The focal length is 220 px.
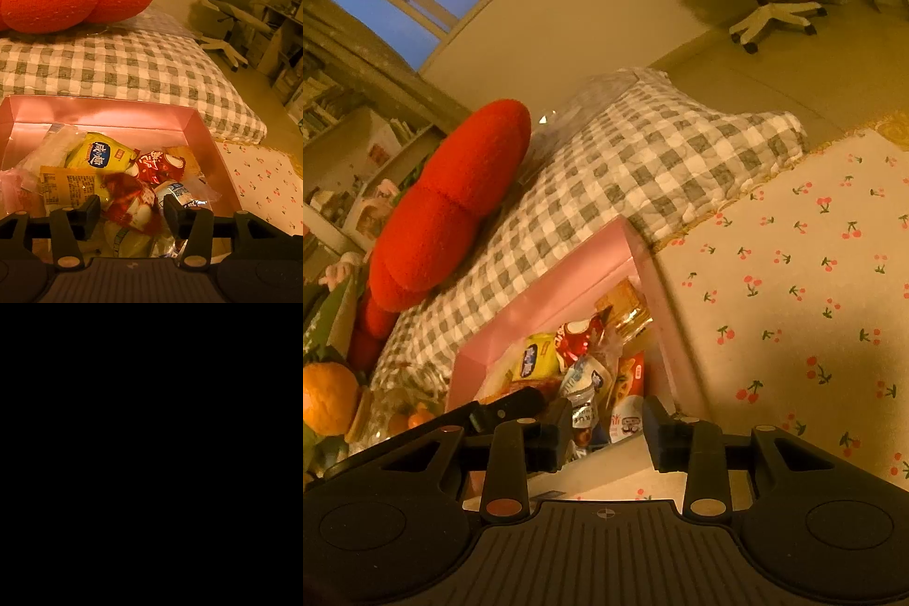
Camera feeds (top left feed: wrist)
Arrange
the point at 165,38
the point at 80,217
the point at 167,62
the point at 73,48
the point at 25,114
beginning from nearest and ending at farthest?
the point at 80,217, the point at 25,114, the point at 73,48, the point at 167,62, the point at 165,38

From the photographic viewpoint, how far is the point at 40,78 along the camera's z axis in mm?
238

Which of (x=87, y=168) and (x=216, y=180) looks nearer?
(x=87, y=168)

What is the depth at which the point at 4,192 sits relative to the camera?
0.15 metres

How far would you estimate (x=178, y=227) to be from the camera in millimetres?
105

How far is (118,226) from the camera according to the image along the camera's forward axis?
6.41 inches

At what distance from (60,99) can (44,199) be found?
0.454 ft

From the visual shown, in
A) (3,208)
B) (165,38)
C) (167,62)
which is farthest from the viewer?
(165,38)

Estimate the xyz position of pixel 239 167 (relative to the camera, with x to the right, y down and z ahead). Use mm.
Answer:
(139, 25, 316)

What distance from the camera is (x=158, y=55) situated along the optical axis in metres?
0.32

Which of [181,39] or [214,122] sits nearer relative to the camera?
[214,122]

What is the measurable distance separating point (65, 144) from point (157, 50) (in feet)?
0.74

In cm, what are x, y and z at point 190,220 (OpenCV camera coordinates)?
(2.1, 3.5, 10.4)

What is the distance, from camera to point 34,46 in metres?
0.24

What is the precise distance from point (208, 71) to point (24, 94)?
0.29 m

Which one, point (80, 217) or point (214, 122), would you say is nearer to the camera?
point (80, 217)

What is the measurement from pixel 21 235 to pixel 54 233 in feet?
0.04

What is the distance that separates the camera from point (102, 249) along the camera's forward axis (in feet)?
0.55

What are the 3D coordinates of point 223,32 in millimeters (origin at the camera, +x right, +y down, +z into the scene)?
(780, -1221, 1898)

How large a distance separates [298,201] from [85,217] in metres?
0.37

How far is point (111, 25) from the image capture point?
35.8cm

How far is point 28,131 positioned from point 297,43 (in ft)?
7.71

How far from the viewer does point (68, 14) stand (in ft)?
0.73
